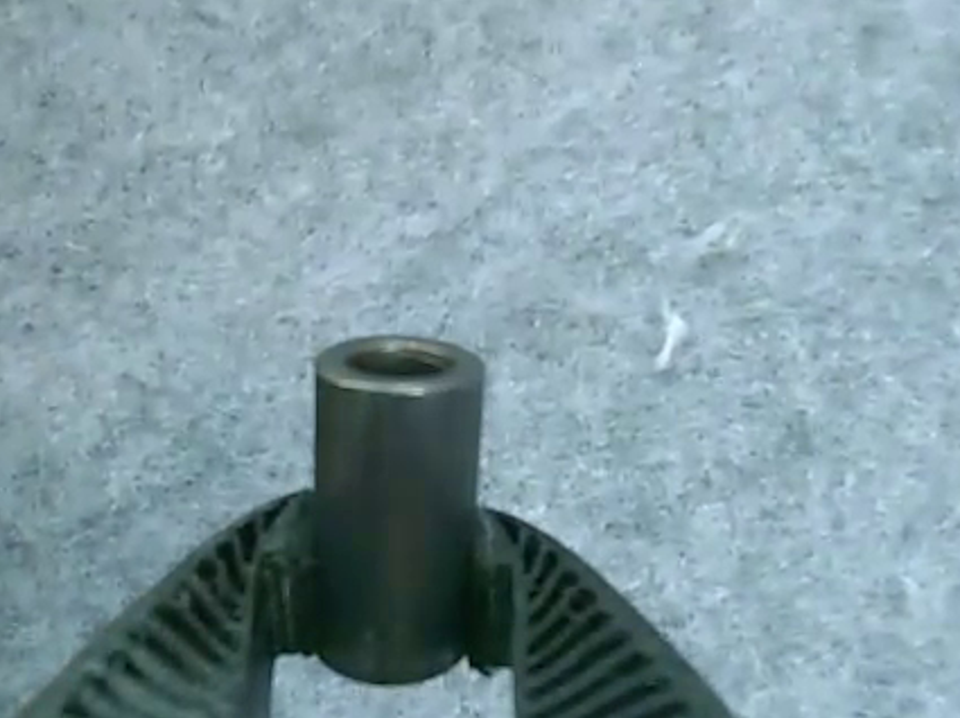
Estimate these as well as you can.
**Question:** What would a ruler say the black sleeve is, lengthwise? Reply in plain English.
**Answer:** The maximum extent of the black sleeve is roughly 39 millimetres.

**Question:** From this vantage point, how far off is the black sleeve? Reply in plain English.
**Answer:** The distance between the lens and the black sleeve is 107 millimetres.

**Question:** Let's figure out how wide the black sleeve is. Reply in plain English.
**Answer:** A gripper closing on the black sleeve needs an opening of about 18 millimetres.

